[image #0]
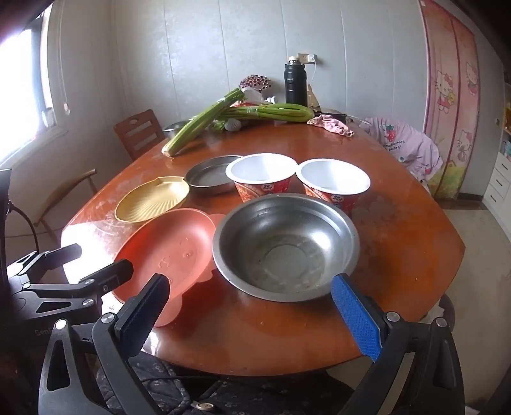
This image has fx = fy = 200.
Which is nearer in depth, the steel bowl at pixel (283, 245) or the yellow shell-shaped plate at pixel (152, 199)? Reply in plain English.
Of the steel bowl at pixel (283, 245) and the yellow shell-shaped plate at pixel (152, 199), the one in front from the camera's view is the steel bowl.
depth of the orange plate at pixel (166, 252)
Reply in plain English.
The camera is separated from the orange plate at pixel (166, 252) by 24.0 cm.
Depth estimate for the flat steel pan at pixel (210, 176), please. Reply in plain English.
Along the camera's viewing axis, the flat steel pan at pixel (210, 176) is 39.9 cm out.
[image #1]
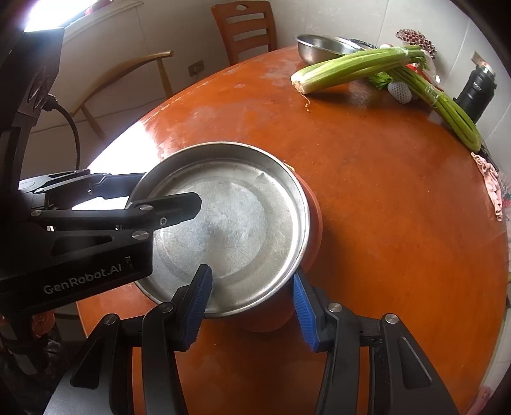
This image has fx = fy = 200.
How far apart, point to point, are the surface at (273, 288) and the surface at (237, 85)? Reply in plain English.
The straight-line distance between the surface at (273, 288) and the surface at (237, 85) is 32.0 cm.
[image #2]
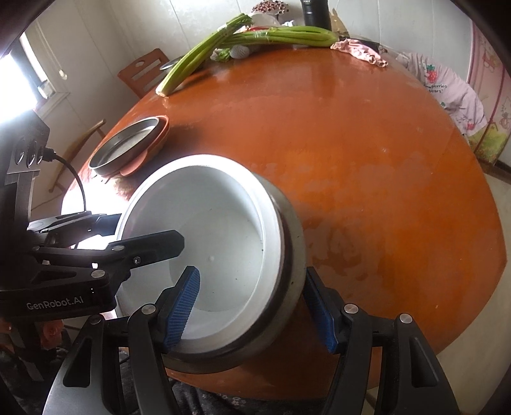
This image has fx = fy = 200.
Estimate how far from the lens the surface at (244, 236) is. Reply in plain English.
In camera coordinates, the surface at (244, 236) has a depth of 13.0 cm.
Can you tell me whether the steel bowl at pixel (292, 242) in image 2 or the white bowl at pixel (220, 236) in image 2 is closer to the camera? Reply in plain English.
Depth-wise, of the steel bowl at pixel (292, 242) in image 2 and the white bowl at pixel (220, 236) in image 2, the nearer is the steel bowl.
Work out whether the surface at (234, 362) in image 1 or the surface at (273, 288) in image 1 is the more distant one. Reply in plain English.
Seen from the camera, of the surface at (234, 362) in image 1 and the surface at (273, 288) in image 1 the further one is the surface at (234, 362) in image 1.
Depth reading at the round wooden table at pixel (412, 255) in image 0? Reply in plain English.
From where the picture was taken, the round wooden table at pixel (412, 255) in image 0 is about 19.3 cm away.
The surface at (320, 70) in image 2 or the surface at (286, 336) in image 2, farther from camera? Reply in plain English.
Between the surface at (286, 336) in image 2 and the surface at (320, 70) in image 2, the one that lies farther from the camera is the surface at (320, 70) in image 2.
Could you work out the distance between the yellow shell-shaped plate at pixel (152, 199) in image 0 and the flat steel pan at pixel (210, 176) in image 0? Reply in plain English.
Taking depth into account, the yellow shell-shaped plate at pixel (152, 199) in image 0 and the flat steel pan at pixel (210, 176) in image 0 are 13.0 cm apart.
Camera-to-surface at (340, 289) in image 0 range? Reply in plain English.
Along the camera's viewing axis, the surface at (340, 289) in image 0 is 9.8 cm out.
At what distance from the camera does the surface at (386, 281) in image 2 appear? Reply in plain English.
Measured from the camera, the surface at (386, 281) in image 2 is 11.5 cm away.
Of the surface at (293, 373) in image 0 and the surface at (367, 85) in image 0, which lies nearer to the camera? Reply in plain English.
Depth-wise, of the surface at (293, 373) in image 0 and the surface at (367, 85) in image 0, the nearer is the surface at (293, 373) in image 0.
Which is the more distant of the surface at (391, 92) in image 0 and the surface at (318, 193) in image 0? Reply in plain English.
Of the surface at (391, 92) in image 0 and the surface at (318, 193) in image 0, the one with the larger depth is the surface at (391, 92) in image 0.
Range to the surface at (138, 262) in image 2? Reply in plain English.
The surface at (138, 262) in image 2 sits 9.6 cm from the camera.
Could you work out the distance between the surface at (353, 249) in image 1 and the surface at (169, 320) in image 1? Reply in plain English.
The surface at (353, 249) in image 1 and the surface at (169, 320) in image 1 sit about 16.3 cm from each other.
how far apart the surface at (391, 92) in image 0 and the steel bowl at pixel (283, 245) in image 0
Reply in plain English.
The distance separating the surface at (391, 92) in image 0 and the steel bowl at pixel (283, 245) in image 0 is roughly 149.0 cm.
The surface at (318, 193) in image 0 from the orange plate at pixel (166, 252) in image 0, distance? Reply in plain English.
distance from the surface at (318, 193) in image 0 to the orange plate at pixel (166, 252) in image 0 is roughly 21.1 cm
